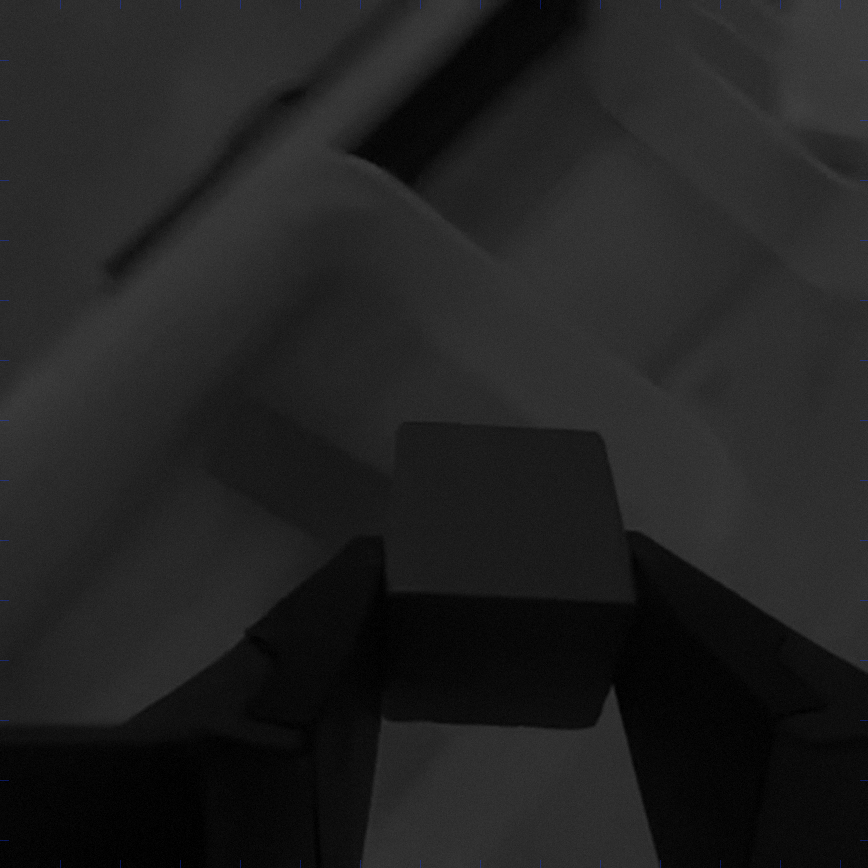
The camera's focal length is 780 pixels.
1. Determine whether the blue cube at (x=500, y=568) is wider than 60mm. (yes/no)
No.
